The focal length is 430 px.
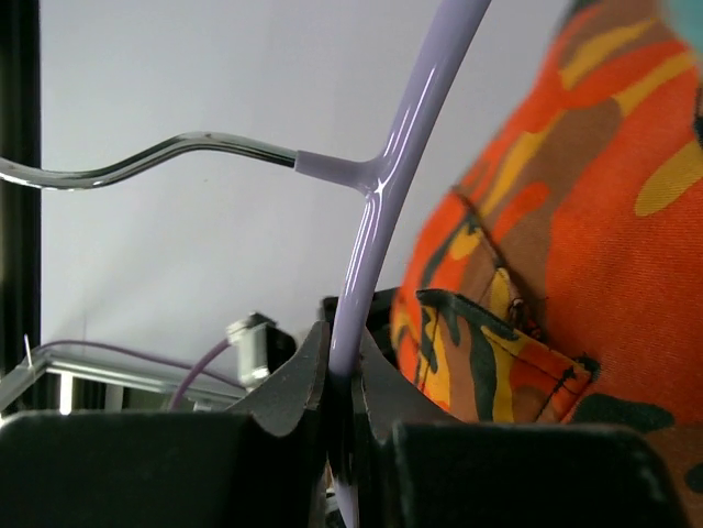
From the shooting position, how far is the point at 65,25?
0.664m

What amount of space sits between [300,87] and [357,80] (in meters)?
0.095

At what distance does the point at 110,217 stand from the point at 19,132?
2006mm

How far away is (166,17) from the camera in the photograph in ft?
2.176

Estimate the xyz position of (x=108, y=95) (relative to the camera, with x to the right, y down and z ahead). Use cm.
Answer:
(-40.1, -28.5, 70.3)

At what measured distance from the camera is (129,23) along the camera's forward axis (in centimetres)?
66.5

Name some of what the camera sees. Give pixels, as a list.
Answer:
- trousers [571,254]

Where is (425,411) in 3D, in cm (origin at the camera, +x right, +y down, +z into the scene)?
(1.3, 2.5, 7.4)

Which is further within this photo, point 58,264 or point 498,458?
point 58,264

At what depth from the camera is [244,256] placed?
818 millimetres

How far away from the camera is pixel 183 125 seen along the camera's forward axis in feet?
2.376

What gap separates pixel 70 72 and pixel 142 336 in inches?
19.46

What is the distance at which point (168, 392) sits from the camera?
90.7 centimetres

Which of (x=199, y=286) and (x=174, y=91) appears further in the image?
(x=199, y=286)

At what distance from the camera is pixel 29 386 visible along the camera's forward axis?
82.0 cm

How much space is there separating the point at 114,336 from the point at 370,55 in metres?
0.731

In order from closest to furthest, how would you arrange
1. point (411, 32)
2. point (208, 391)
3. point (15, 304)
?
point (411, 32), point (208, 391), point (15, 304)

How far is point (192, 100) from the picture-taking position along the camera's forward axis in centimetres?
71.0
